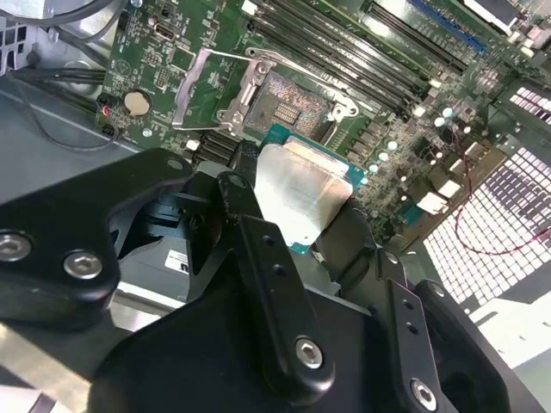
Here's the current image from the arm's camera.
[request] What's the distance to point (x=292, y=215) from the camera position (centimeters)? Format: JSON
[reply] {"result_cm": 15.0}
[request] I'm trying to tell which is farther from the camera, point (x=403, y=297) or point (x=501, y=59). Format: JSON
[reply] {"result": "point (x=501, y=59)"}
[request] Looking at this photo, what's the depth of point (x=380, y=241) (centimeters)? Format: JSON
[reply] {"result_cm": 36.1}
[request] please estimate depth for point (x=192, y=261)
Report lengths in centimeters. Format: JSON
[reply] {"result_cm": 10.4}
[request] Point (x=200, y=98) is how far from point (x=380, y=241) (centimeters)? Format: JSON
[reply] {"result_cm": 22.9}
[request] Report the depth value at point (x=200, y=98). Report lengths in centimeters. Format: JSON
[reply] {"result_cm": 28.1}
